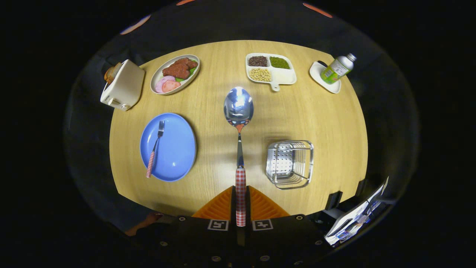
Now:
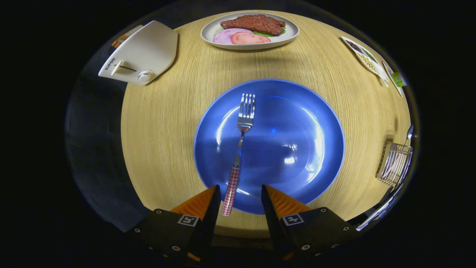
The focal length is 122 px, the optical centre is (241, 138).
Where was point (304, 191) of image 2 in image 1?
[186, 170]
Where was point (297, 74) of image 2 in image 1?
[186, 105]
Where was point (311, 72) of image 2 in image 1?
[195, 102]
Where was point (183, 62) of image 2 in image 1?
[143, 100]
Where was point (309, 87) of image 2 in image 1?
[190, 112]
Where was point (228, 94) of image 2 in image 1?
[153, 121]
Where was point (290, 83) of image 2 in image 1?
[172, 113]
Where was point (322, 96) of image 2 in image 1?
[197, 115]
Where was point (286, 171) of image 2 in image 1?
[176, 158]
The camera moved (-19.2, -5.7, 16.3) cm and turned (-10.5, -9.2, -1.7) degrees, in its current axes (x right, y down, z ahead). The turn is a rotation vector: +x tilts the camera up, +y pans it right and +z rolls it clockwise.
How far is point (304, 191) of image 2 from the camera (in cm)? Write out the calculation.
Same point in image 1: (186, 170)
Lens distortion: too large to triangulate
Estimated depth ≈ 15.1 cm
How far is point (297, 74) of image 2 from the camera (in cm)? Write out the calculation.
Same point in image 1: (186, 105)
Lens distortion: too large to triangulate
Estimated depth ≈ 15.2 cm
